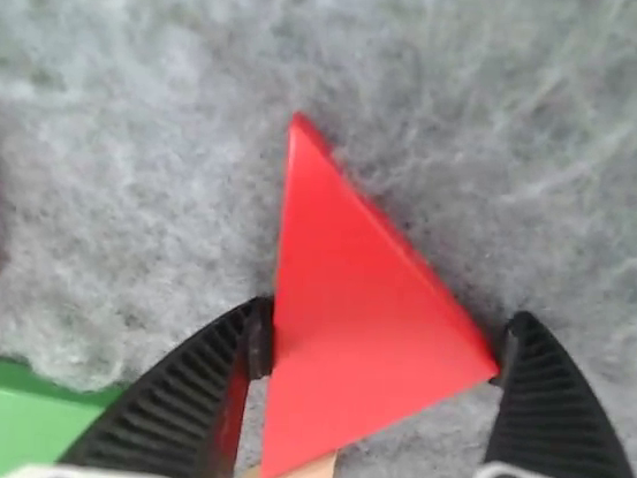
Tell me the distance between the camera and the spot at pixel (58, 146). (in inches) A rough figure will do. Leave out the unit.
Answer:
4
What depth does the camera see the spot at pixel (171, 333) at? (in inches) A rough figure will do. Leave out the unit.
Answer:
5
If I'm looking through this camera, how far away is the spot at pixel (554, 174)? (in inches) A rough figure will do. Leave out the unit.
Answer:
4
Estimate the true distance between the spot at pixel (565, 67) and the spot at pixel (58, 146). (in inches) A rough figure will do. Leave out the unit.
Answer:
4
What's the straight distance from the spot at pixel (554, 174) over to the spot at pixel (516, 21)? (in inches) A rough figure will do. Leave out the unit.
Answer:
1
